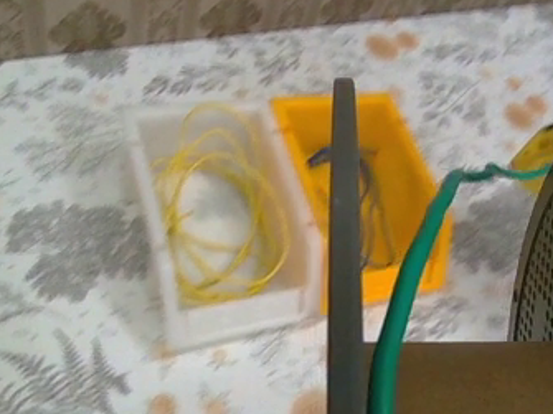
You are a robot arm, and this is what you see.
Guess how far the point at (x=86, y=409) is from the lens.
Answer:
about 45.5 centimeters
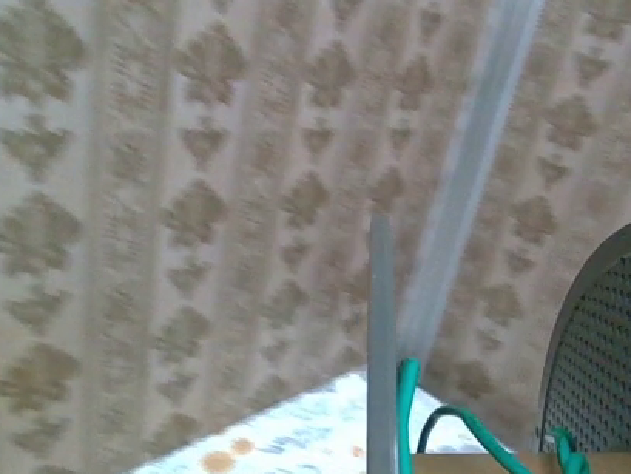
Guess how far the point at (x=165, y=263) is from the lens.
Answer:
about 57.8 centimeters
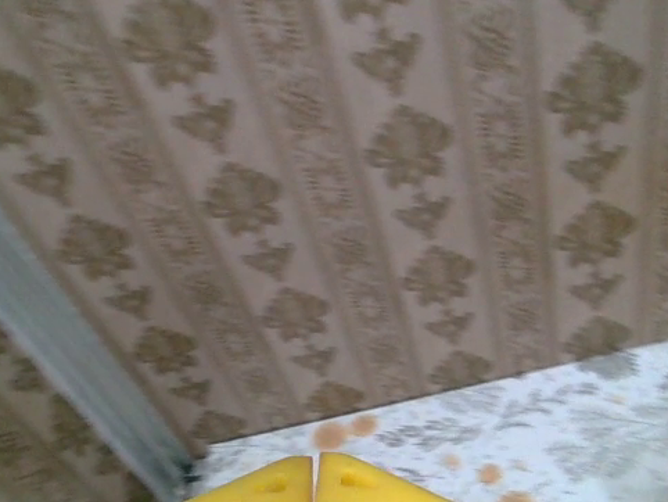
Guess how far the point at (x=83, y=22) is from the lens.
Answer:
about 36.7 centimeters
